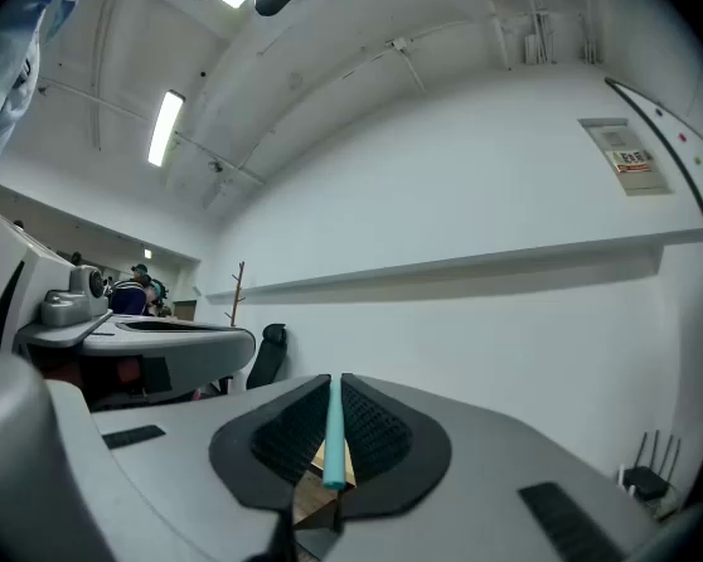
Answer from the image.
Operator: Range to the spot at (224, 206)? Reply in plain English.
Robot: It's about 2.93 meters away.
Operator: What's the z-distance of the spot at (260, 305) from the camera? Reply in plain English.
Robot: Around 1.89 meters.
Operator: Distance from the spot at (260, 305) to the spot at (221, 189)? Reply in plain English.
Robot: That's roughly 2.13 meters.
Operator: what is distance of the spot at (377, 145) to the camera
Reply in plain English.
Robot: Roughly 1.33 meters from the viewpoint.
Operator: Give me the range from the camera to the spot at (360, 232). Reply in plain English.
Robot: 1.17 meters from the camera.
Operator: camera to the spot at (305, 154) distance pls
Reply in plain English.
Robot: 1.98 meters.
